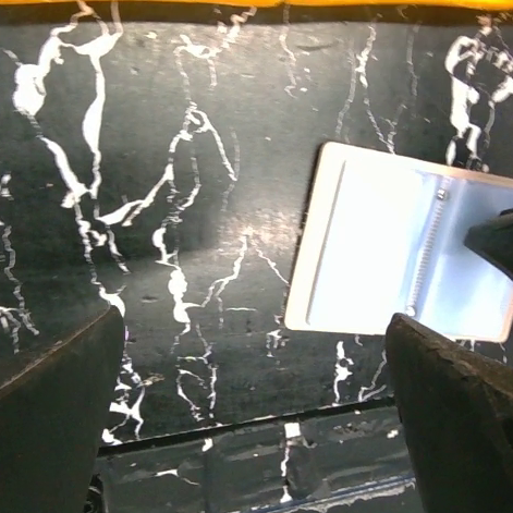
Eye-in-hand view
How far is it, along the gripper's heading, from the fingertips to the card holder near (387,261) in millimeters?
94

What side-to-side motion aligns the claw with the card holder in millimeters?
right: 77

